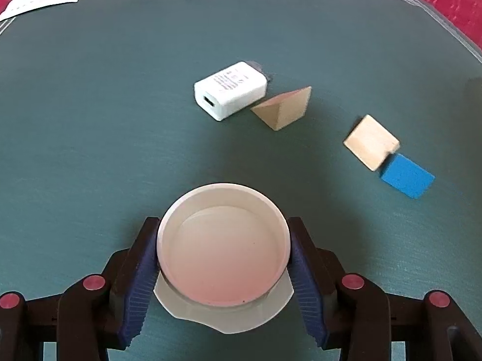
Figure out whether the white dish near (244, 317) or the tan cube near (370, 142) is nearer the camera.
Pretty sure it's the white dish.

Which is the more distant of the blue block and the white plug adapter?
The white plug adapter is the farther one.

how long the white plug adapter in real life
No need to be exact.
About 5cm.

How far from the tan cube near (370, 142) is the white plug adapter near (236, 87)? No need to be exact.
It comes to 10cm.

